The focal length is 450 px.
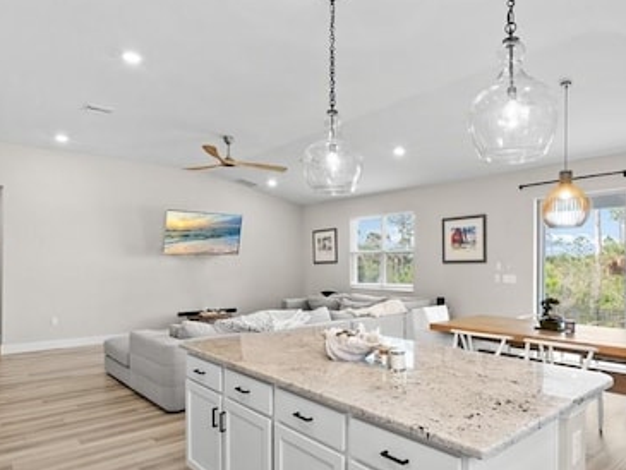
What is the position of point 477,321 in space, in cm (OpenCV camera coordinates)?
(172, 90, 440)

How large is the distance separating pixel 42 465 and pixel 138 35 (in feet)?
10.3

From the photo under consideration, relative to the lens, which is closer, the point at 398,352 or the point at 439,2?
the point at 398,352

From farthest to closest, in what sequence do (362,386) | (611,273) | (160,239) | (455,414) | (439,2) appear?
(160,239) > (611,273) > (439,2) > (362,386) > (455,414)

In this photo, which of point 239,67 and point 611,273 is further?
point 611,273

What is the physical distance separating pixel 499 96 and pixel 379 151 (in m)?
4.09

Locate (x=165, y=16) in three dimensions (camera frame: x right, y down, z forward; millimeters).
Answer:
(-978, -1492, 3470)

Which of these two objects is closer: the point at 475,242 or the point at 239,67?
the point at 239,67

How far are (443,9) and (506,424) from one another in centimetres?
264

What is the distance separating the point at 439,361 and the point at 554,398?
716mm

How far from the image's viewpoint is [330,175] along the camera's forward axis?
3.07 meters

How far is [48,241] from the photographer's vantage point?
24.2ft

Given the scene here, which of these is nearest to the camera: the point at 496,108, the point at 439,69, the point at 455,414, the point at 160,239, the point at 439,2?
the point at 455,414

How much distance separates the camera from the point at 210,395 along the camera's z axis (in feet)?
8.24

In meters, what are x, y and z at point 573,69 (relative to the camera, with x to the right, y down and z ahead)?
(2.10, -1.32, 3.48)

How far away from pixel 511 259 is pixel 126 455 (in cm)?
501

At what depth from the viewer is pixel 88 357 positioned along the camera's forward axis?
6.61 metres

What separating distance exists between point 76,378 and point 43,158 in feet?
11.7

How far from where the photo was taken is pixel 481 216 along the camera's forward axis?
6404 mm

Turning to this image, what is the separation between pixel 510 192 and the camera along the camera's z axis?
19.8 feet

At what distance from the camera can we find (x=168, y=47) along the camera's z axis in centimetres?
393

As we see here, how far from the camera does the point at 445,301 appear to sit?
6833 millimetres

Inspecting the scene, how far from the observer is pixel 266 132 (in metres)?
5.96
